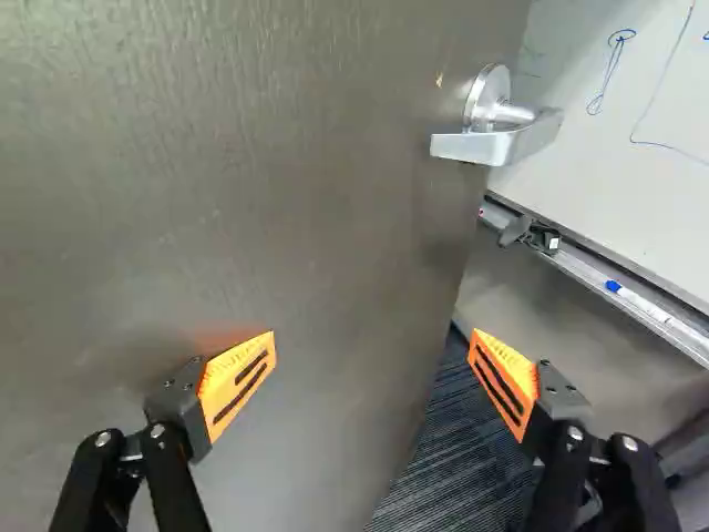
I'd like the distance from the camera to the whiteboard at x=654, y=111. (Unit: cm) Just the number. 44.8
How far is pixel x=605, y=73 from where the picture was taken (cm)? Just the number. 50.4
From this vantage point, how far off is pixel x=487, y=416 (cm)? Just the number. 100.0
